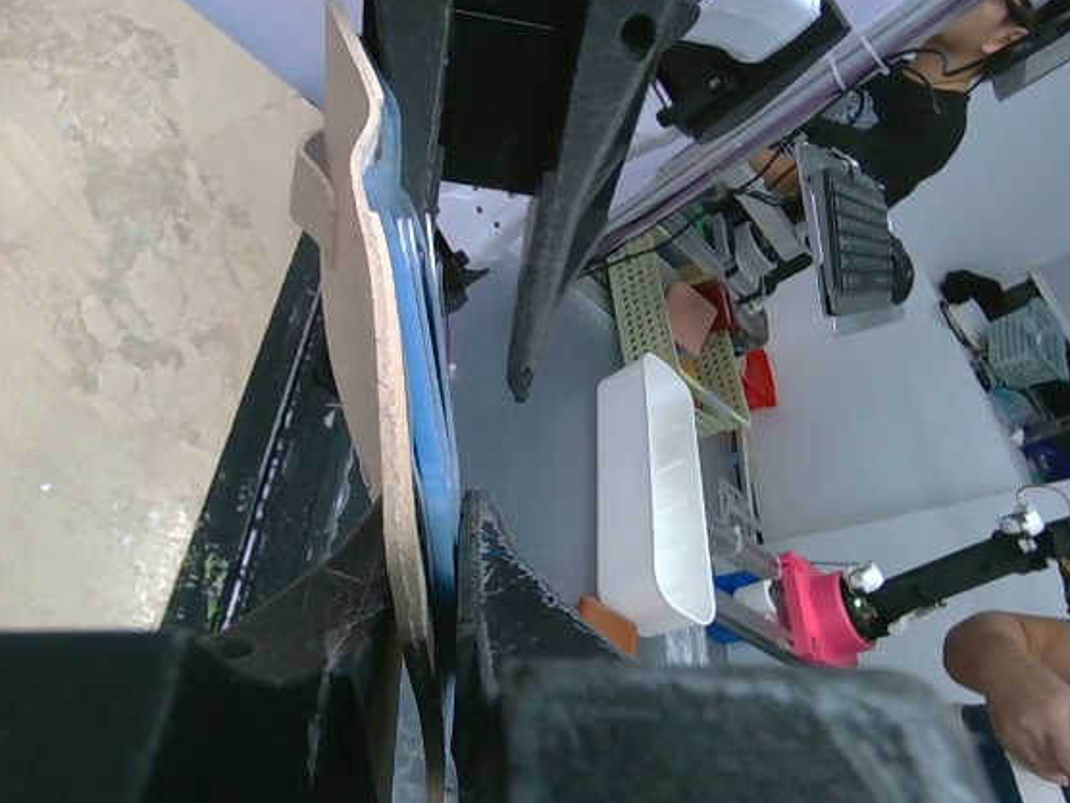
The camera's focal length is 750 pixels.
Query: Looking at the white bin, how wide is it in inches?
Result: 4.8 in.
